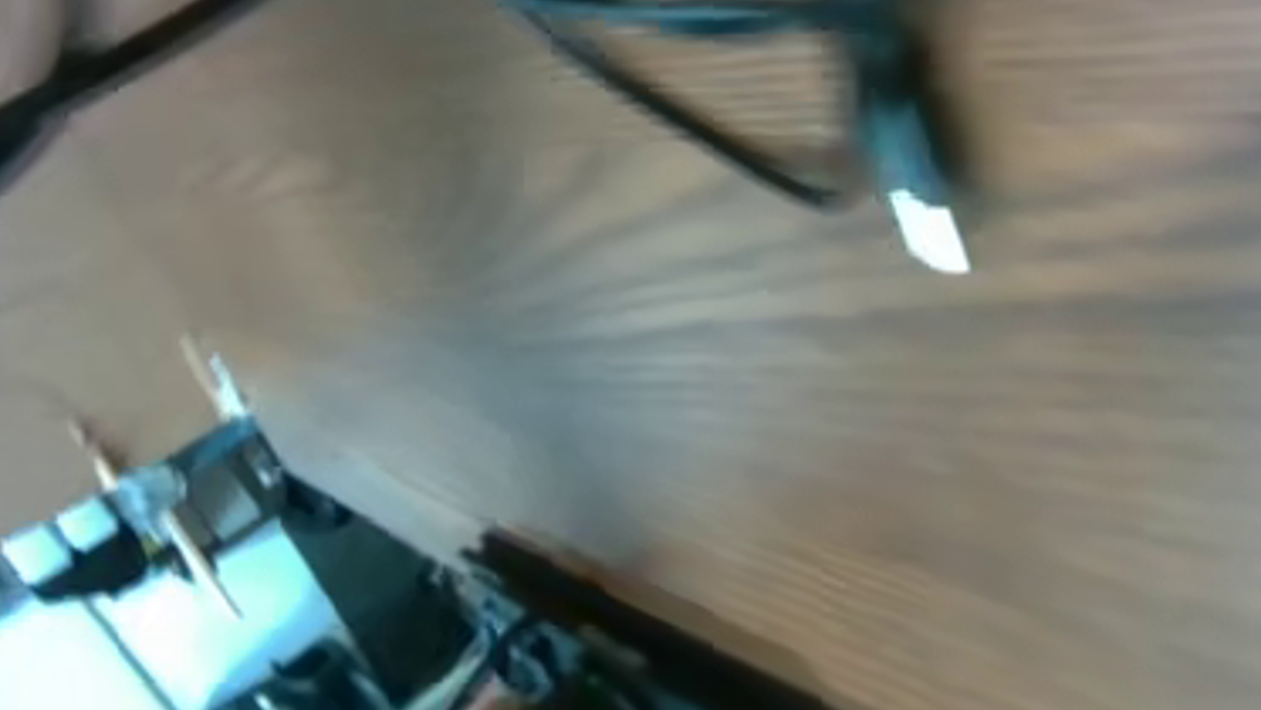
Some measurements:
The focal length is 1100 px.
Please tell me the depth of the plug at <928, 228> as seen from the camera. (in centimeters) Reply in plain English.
In this image, the depth of the plug at <928, 228> is roughly 21.8 cm.
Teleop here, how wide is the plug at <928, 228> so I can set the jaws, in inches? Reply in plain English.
The width of the plug at <928, 228> is 0.6 in.
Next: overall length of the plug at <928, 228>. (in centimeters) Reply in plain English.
Lengthwise, the plug at <928, 228> comes in at around 4.4 cm.
